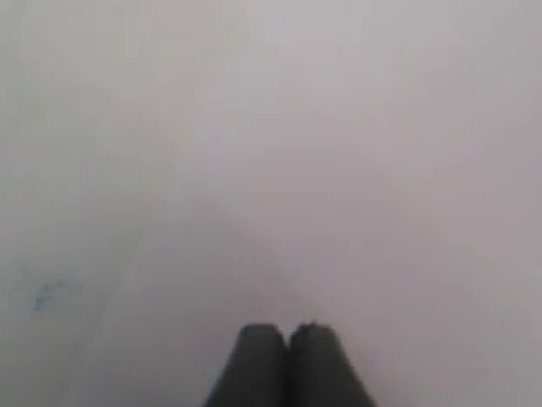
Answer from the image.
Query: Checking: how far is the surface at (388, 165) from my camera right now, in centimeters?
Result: 15.9
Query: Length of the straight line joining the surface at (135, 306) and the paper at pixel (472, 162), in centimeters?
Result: 7.3
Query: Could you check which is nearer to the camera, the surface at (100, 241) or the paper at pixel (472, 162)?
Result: surface at (100, 241)
